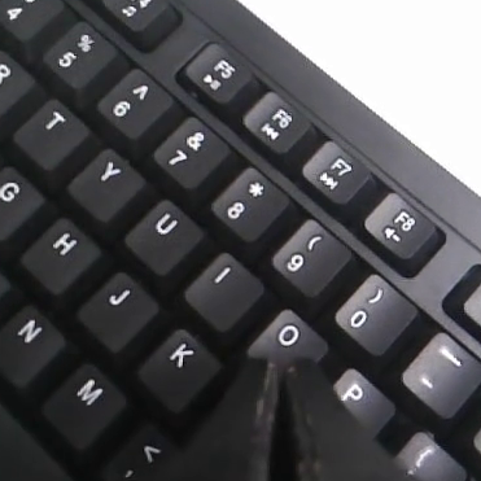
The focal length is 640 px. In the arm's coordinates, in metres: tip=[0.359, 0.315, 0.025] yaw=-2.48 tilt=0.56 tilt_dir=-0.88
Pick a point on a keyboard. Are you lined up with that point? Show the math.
Keyboard: at (122, 199)
Spot straight below the gripper: (277, 434)
Gap right in the picture ≈ -0.036 m
Gap up in the picture ≈ 0.052 m
Picture right, in the arm's axes = (cos(yaw), sin(yaw)) = (cos(-2.48), sin(-2.48)) = (-0.789, -0.614)
Picture up, in the arm's axes = (-sin(yaw), cos(yaw)) = (0.614, -0.789)
Move = gap right * picture right + gap up * picture up = -0.036 * (-0.789, -0.614) + 0.052 * (0.614, -0.789) = (0.060, -0.019) m
New position = tip + move = (0.359, 0.315) + (0.060, -0.019) = (0.419, 0.296) m
Distance to move = sqrt(0.060^2 + (-0.019)^2) = 0.063 m
Lined up (within 0.02 m)? 0.063 >= 0.02, so no
